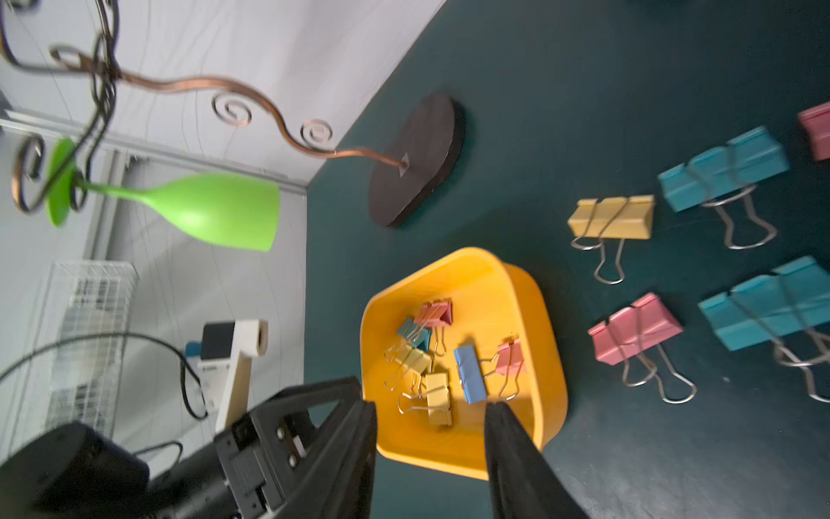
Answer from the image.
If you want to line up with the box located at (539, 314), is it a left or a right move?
right
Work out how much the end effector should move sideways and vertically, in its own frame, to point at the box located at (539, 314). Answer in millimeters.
right: 97 millimeters, then down: 62 millimeters
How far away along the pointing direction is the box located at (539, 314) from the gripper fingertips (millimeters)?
135 millimeters
